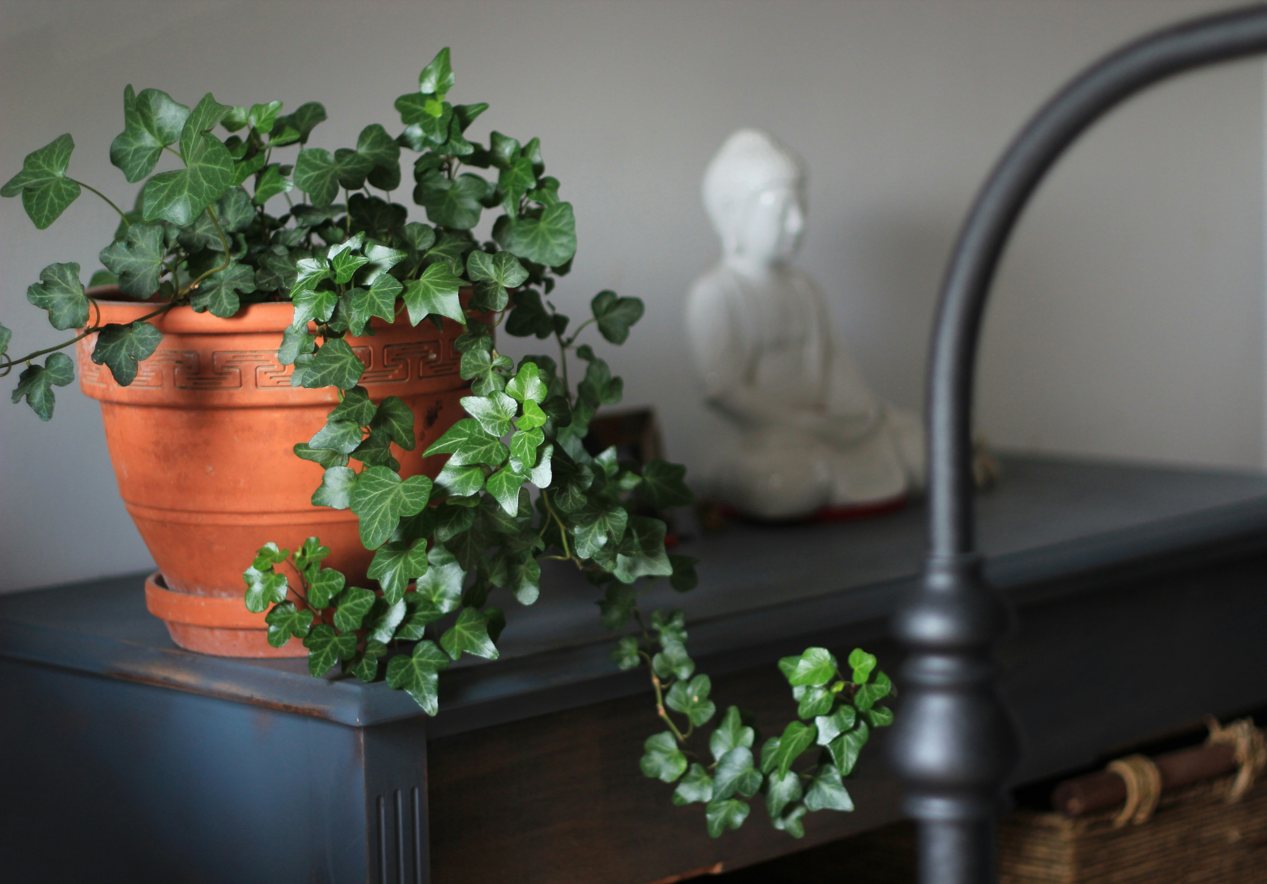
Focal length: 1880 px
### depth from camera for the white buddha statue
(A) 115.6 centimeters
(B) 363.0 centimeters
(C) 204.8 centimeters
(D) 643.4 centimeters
A

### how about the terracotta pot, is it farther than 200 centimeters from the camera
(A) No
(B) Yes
A

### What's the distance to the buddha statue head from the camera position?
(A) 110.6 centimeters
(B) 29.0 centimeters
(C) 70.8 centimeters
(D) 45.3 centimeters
A

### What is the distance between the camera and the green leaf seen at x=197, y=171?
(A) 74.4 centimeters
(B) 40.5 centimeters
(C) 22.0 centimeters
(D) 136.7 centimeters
A

